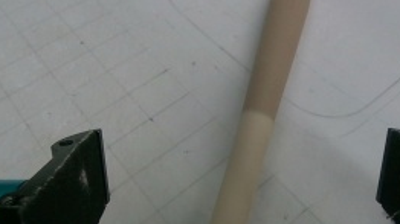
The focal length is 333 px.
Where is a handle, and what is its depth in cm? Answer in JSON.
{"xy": [258, 119], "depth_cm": 14.1}
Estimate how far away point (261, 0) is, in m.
0.20
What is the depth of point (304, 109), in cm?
16.3
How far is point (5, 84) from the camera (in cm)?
17.2
